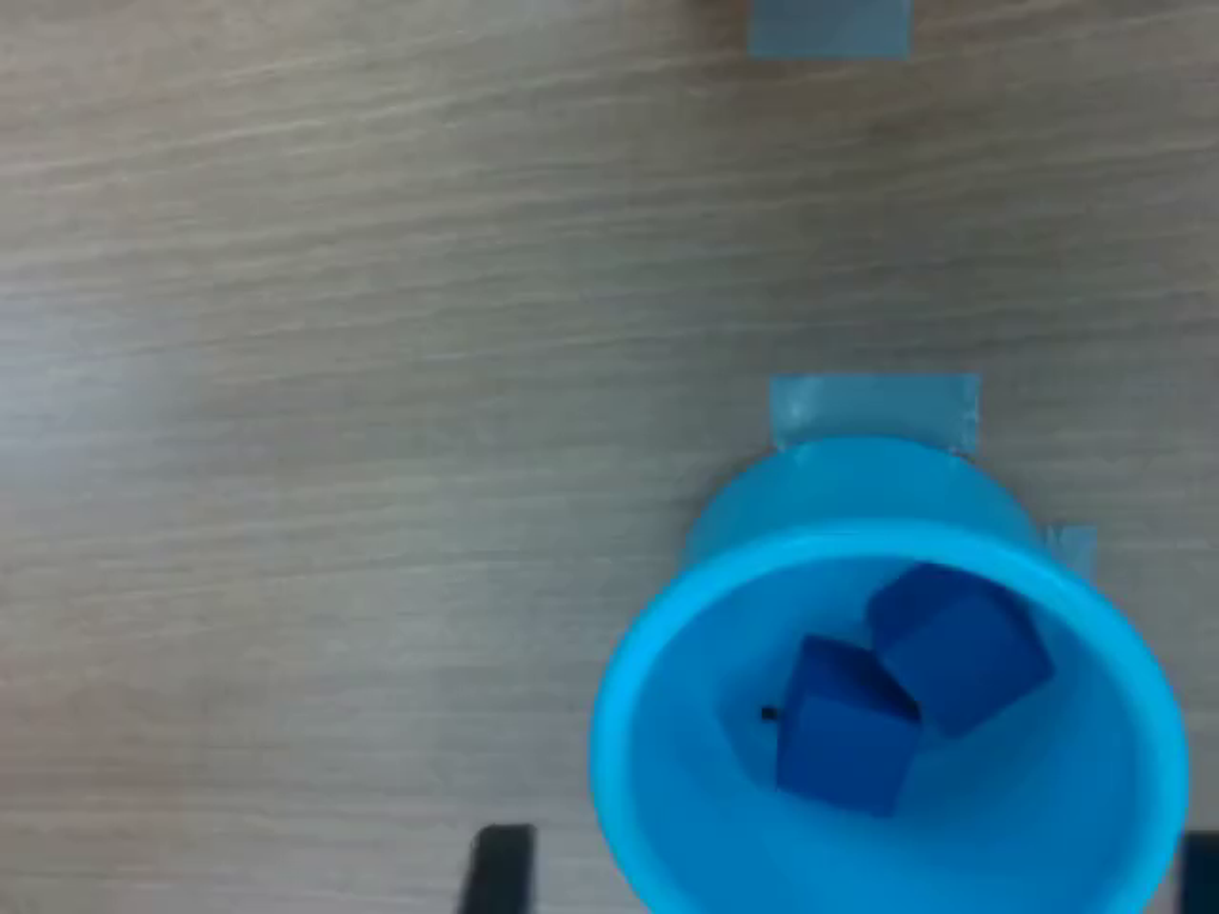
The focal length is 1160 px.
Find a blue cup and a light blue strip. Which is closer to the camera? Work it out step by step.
Blue cup: at (1052, 810), depth ≈ 23.0 cm
Light blue strip: at (920, 408), depth ≈ 25.4 cm
Compare the depths: 23.0 < 25.4
Answer: blue cup
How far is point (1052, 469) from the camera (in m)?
0.254
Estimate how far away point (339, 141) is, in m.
0.256
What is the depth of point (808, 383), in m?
0.256
